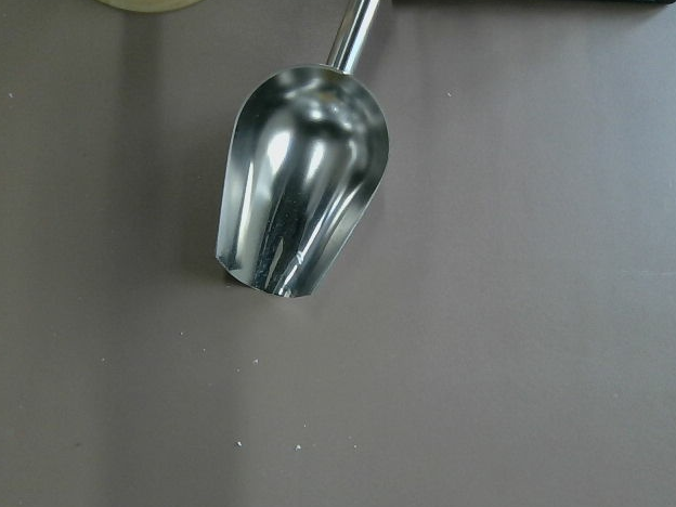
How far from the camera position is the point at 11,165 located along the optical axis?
0.337 metres

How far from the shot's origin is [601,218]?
35.4 centimetres

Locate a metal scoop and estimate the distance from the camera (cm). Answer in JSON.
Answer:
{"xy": [299, 199], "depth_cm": 32.2}

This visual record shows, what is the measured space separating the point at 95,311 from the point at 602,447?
359mm

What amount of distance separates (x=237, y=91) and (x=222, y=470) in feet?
0.845

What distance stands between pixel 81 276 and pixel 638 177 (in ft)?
1.289

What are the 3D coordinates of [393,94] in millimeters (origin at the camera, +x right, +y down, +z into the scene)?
(39, -111, 351)

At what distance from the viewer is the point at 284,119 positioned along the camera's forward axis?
31.1cm

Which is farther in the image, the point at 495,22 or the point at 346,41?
the point at 495,22

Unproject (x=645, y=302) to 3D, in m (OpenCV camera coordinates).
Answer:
(0.216, 0.035, 0.352)

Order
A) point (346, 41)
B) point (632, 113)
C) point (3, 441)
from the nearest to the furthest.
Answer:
1. point (346, 41)
2. point (3, 441)
3. point (632, 113)

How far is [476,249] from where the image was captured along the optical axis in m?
0.349

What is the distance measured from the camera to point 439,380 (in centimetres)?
34.3

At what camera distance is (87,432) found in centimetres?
33.2

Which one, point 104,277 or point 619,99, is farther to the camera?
point 619,99

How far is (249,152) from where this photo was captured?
12.21 inches

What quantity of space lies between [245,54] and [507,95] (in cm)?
18.7

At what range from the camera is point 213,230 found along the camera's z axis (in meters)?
0.342
